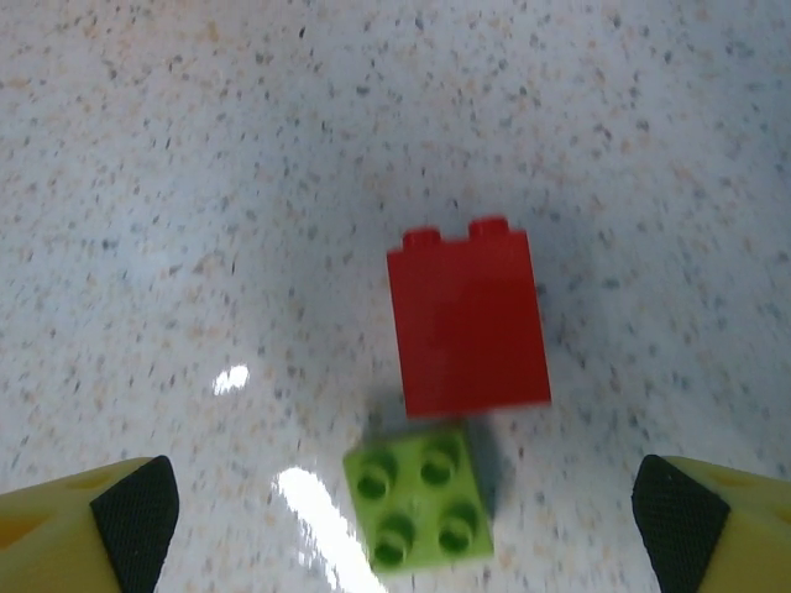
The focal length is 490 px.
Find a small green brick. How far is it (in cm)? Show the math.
Pixel: (420, 509)
Edge pixels: (356, 517), (477, 486)
Apparent size = sqrt((477 - 356)**2 + (517 - 486)**2) = 125 px
True size ~ 3.1 cm
Depth = focal length * true size / apparent size = 490 * 3.1 / 125 = 12.2 cm
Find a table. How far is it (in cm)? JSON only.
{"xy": [187, 184], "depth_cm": 15.5}
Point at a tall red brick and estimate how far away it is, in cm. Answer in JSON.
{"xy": [470, 323], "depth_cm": 10.6}
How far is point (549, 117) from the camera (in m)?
0.14
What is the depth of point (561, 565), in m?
0.13
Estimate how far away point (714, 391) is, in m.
0.12
